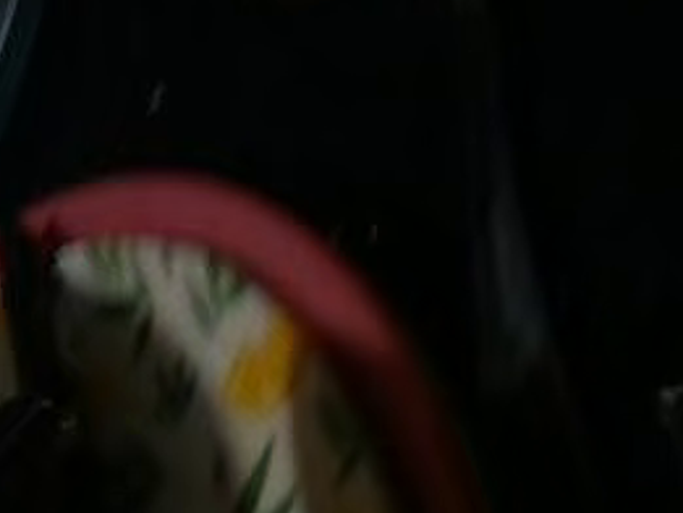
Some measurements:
Operator: As seen in the photo, which lies farther from the camera: the point at [249, 375] or the point at [43, 438]?
Robot: The point at [249, 375]
Operator: Can you tell if the point at [338, 294] is closer to the camera than the point at [461, 95]? (yes/no)
Robot: Yes
Operator: The red-rimmed patterned plate at [297, 485] — depth?
Robot: Approx. 14.1 centimetres
Operator: Can you tell how far the point at [242, 388] is from the camera?
Robot: Approx. 15.5 centimetres
Operator: Guess how far the point at [414, 435] is from the lens.
Robot: Approx. 13.0 centimetres
